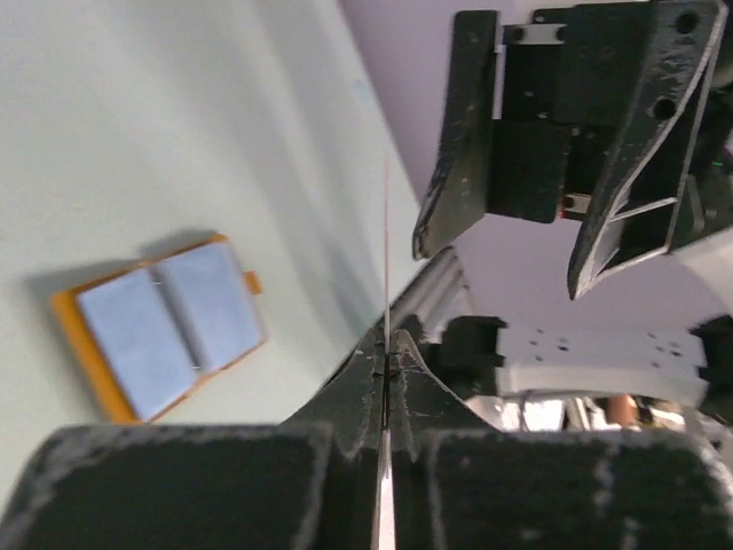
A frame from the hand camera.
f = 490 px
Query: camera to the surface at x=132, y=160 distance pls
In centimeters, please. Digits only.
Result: 38.6
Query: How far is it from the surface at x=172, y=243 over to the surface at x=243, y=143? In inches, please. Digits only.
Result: 5.6
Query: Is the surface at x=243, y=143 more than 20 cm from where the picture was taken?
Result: Yes
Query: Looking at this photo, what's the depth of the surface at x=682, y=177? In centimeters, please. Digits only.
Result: 20.2
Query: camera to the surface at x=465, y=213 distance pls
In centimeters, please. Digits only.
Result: 23.9
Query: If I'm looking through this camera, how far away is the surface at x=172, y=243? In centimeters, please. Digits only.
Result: 40.1
